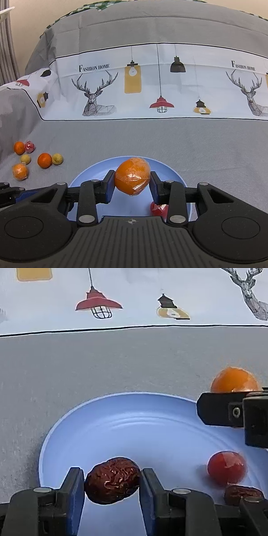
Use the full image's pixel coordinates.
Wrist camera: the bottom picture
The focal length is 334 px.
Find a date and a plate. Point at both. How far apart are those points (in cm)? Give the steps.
Date: at (112, 480), depth ≈ 14.1 cm
Plate: at (52, 455), depth ≈ 24.8 cm
Offset across the image ≈ 4.7 cm
Depth offset = 24.8 - 14.1 = 10.7 cm
Total distance = √(offset across the image² + depth offset²) = √(4.7² + 10.7²) = 11.7 cm
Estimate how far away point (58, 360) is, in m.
0.406
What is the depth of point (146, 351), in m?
0.456
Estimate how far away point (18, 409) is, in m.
0.318
